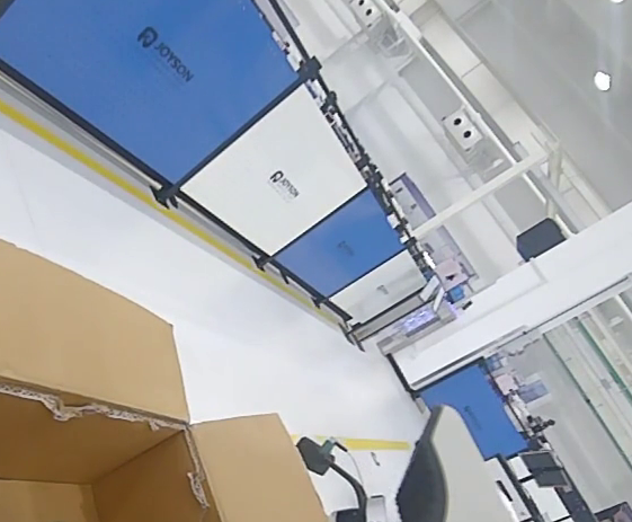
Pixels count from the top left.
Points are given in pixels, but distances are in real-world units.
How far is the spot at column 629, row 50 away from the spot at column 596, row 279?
~2.11 m
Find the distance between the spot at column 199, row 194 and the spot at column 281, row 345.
~1.19 m
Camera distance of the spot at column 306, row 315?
~4.88 m
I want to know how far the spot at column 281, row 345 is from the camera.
~3.89 m
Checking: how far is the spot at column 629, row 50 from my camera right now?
~6.06 m
